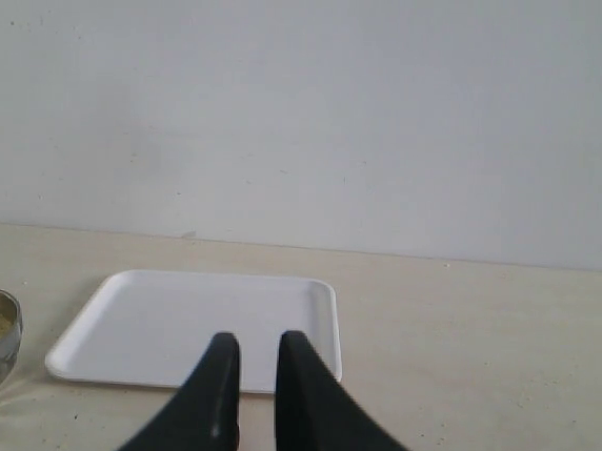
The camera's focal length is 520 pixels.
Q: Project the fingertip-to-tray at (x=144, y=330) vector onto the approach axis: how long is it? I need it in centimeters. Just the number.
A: 35
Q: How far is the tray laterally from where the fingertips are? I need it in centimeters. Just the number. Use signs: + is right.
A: -11
